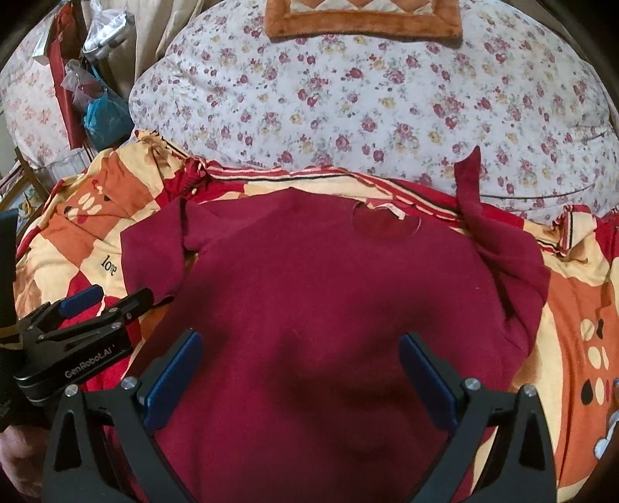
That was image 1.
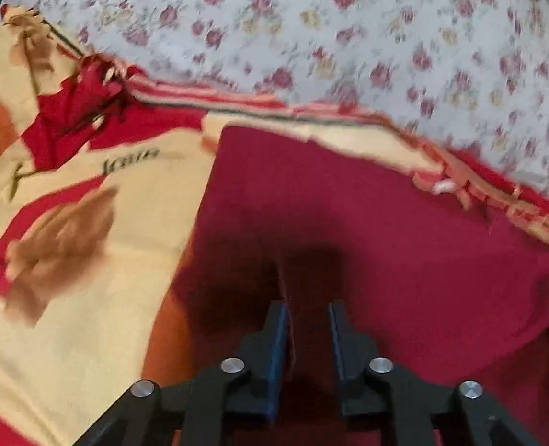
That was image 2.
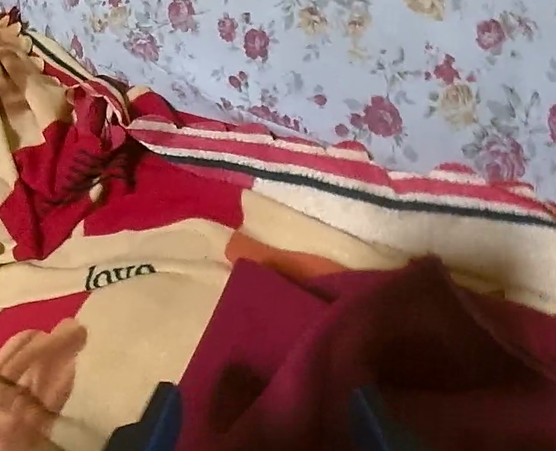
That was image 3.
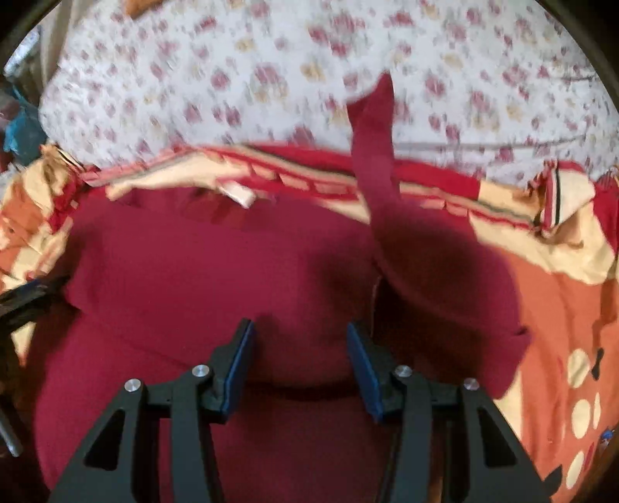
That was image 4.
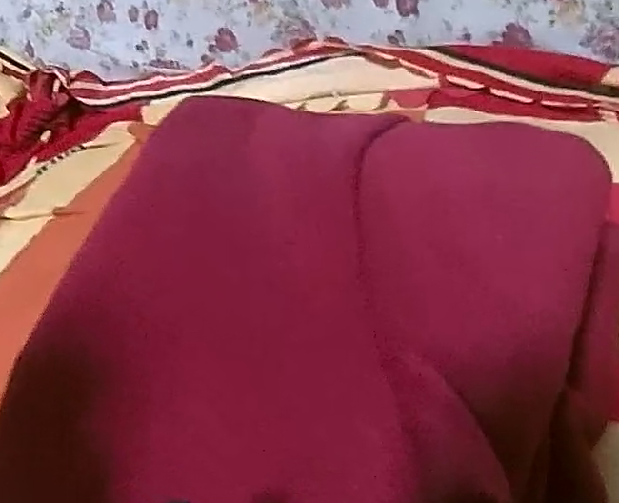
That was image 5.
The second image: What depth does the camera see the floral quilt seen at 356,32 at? 27.2 centimetres
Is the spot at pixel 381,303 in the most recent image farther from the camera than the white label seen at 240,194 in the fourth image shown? nope
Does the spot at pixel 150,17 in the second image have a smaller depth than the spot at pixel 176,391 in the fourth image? nope
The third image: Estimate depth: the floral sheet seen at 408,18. 19.1 centimetres
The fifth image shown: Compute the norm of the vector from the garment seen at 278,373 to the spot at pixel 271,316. 2.0 centimetres
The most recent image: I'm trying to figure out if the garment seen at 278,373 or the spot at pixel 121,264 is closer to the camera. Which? the garment seen at 278,373
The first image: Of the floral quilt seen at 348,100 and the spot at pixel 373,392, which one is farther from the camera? the floral quilt seen at 348,100
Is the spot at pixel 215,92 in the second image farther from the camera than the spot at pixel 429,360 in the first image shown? yep
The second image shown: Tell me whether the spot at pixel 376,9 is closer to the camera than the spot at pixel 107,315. nope
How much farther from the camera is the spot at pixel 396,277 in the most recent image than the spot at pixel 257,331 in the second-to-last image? 2.5 centimetres
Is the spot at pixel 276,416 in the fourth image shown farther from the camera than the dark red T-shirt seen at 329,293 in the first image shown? nope
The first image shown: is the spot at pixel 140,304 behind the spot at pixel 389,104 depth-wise nope
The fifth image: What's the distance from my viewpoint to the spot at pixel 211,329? 17.2 centimetres
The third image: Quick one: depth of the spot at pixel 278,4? 22.3 centimetres
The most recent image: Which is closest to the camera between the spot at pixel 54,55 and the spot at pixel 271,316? the spot at pixel 271,316
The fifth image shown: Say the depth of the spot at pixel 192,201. 21.6 centimetres
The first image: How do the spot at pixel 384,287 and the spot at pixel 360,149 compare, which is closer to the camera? the spot at pixel 384,287
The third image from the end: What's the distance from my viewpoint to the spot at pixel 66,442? 14.6 centimetres
